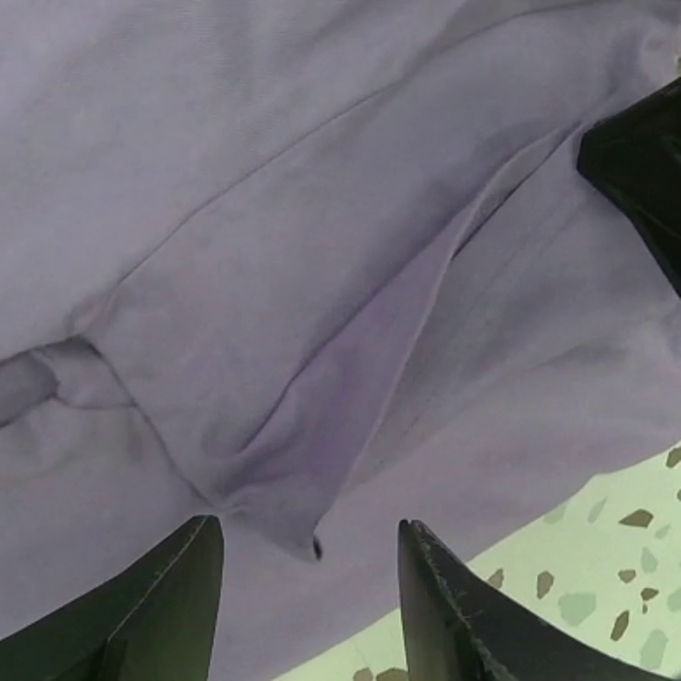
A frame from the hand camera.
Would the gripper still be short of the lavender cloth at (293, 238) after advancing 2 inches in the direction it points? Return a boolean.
true

